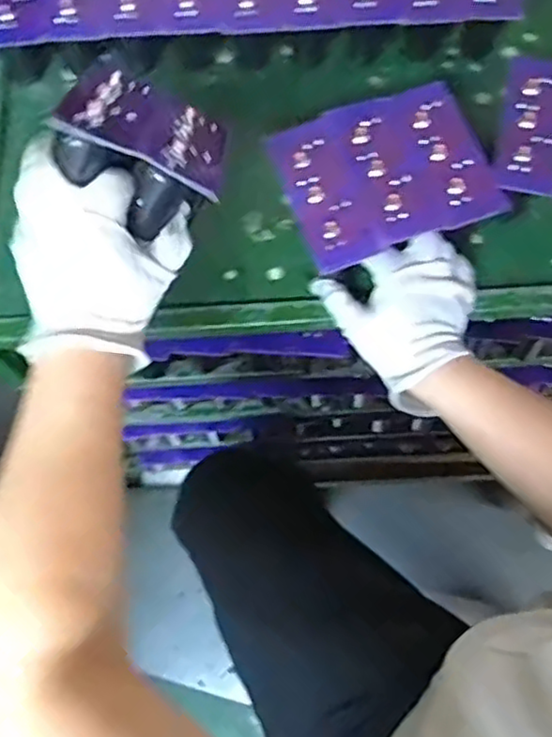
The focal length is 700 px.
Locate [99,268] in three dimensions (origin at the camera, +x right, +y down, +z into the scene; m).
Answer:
(-0.106, -0.061, 0.428)

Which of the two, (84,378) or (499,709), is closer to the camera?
(499,709)

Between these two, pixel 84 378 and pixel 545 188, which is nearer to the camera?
pixel 84 378

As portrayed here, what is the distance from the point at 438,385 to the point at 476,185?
173 mm

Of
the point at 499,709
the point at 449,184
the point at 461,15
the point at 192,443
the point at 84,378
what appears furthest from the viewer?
the point at 192,443

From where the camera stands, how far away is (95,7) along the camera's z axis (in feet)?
2.122

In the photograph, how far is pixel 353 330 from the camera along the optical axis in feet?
1.803

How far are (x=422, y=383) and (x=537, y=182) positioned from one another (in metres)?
0.197

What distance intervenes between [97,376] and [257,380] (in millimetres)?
321

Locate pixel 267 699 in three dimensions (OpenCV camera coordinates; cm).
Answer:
(-0.8, 29.1, 60.2)

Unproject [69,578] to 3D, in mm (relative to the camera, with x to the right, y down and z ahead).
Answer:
(-98, 100, 331)

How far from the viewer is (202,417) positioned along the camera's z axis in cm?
82.5

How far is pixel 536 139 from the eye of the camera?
0.576 meters

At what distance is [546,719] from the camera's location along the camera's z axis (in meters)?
0.279

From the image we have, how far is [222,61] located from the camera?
27.19 inches

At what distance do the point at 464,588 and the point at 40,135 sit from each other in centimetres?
98.5

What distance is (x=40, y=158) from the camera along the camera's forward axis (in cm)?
42.4

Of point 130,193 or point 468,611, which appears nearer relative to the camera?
point 130,193

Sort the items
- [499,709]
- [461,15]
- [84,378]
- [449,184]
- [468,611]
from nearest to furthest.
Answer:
[499,709] < [84,378] < [449,184] < [461,15] < [468,611]

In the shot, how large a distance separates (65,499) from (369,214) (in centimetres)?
33.3

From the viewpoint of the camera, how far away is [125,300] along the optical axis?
442mm

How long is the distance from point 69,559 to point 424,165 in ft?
1.348

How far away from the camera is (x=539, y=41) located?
0.678 meters
